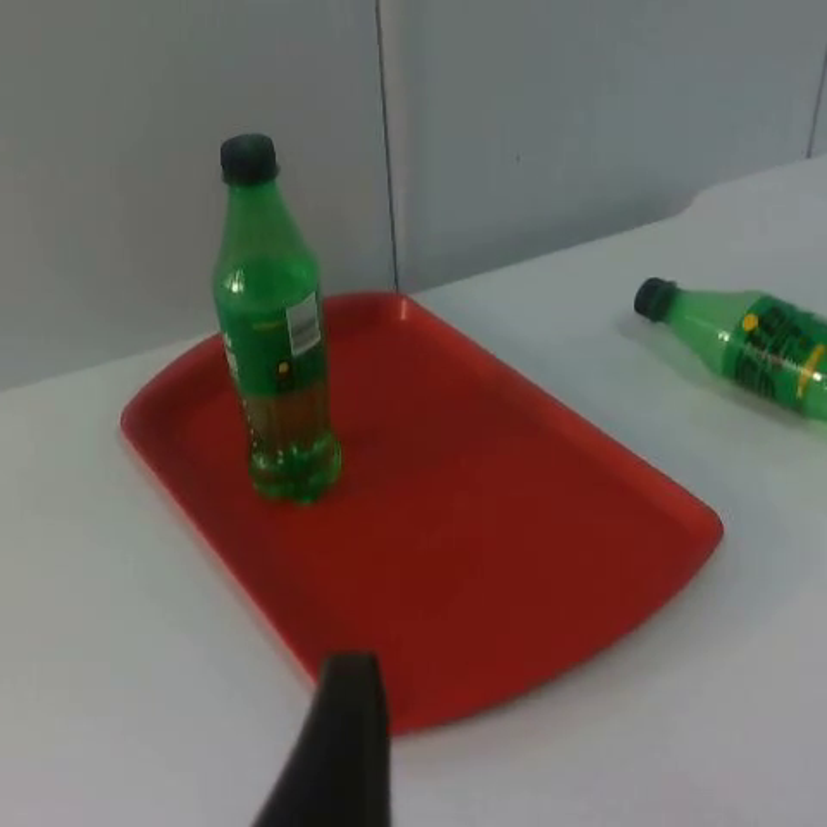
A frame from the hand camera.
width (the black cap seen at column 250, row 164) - 3 centimetres
